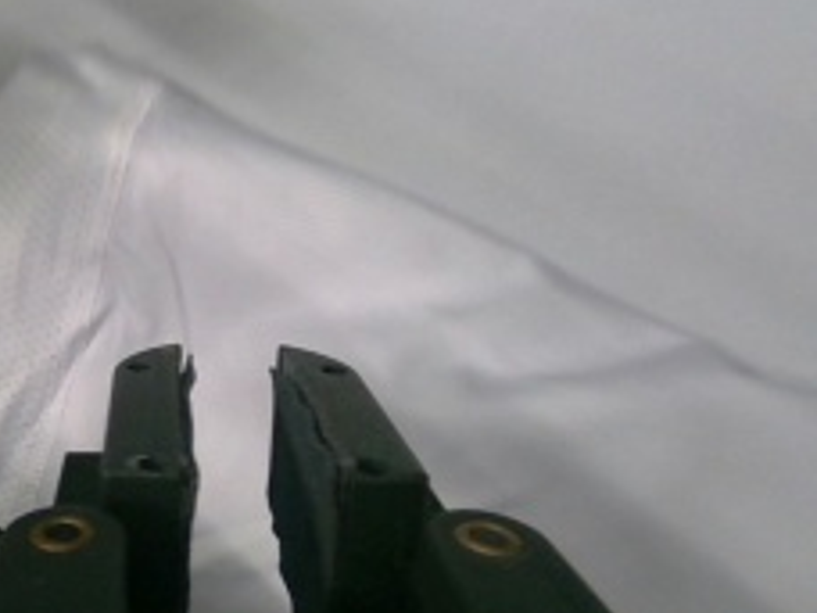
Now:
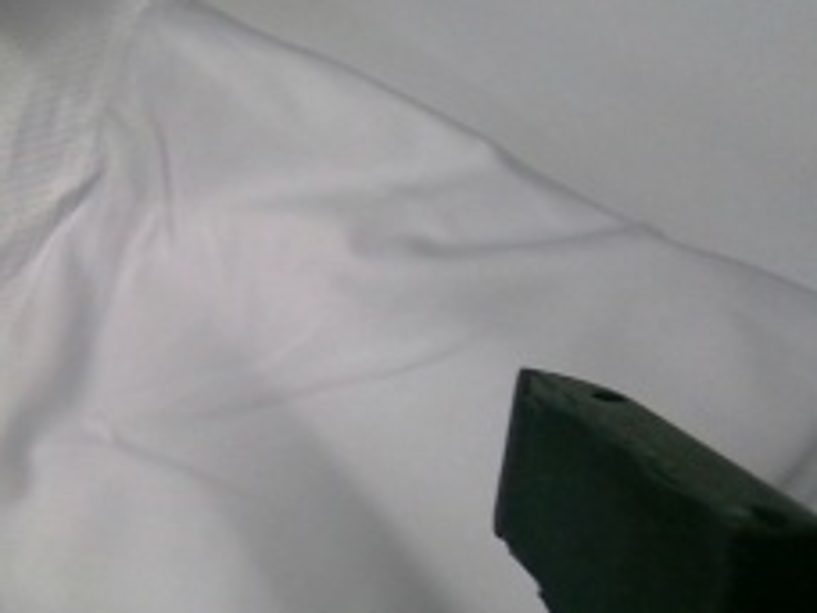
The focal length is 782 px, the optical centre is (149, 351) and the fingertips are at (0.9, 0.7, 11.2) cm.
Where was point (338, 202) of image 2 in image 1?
[373, 329]
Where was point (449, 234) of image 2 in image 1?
[502, 364]
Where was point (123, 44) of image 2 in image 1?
[122, 165]
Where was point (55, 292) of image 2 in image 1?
[78, 438]
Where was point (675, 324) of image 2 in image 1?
[765, 468]
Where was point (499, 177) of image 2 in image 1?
[547, 295]
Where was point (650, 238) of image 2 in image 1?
[719, 359]
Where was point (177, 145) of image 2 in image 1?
[190, 271]
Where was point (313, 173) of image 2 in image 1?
[342, 298]
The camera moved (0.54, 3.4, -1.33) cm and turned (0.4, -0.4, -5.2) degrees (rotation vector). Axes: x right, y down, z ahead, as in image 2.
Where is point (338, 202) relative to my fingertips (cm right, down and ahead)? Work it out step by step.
Same point in image 1: (373, 329)
Lens distortion: small
Without the rotation = (373, 329) rotated by (-0.4, 0.4, 5.2) degrees = (380, 355)
Parallax in y = 355 - 202 = 153 px
Pixels from centre = 355 - 351 = 4 px
Depth = (focal length * move down - pixels from centre * move ahead) / parallax = (782 * 3.4 - 4 * (-1.33)) / 153 = (2658.8 - (-5.32)) / 153 = 2664.12 / 153 = 17.4 cm
Right of the camera = (x - centre x) * depth / focal length = (338 - 149) * 17.4 / 782 = 4.2 cm
Down from the camera = (y - centre y) * depth / focal length = (202 - 351) * 17.4 / 782 = -3.3 cm
Offset = (right, down, depth) - fingertips = (4.2, -3.3, 17.4) - (0.9, 0.7, 11.2) = (3.3, -4.0, 6.2) cm
Between the fingers? no
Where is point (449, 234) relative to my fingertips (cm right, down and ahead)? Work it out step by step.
Same point in image 1: (502, 364)
Lens distortion: small
Without the rotation = (502, 364) rotated by (-0.4, 0.4, 5.2) degrees = (506, 402)
Parallax in y = 402 - 234 = 168 px
Pixels from centre = 402 - 351 = 51 px
Depth = (focal length * move down - pixels from centre * move ahead) / parallax = (782 * 3.4 - 51 * (-1.33)) / 168 = (2658.8 - (-67.83)) / 168 = 2726.63 / 168 = 16.2 cm
Right of the camera = (x - centre x) * depth / focal length = (449 - 149) * 16.2 / 782 = 6.2 cm
Down from the camera = (y - centre y) * depth / focal length = (234 - 351) * 16.2 / 782 = -2.4 cm
Offset = (right, down, depth) - fingertips = (6.2, -2.4, 16.2) - (0.9, 0.7, 11.2) = (5.3, -3.1, 5.0) cm
Between the fingers? no
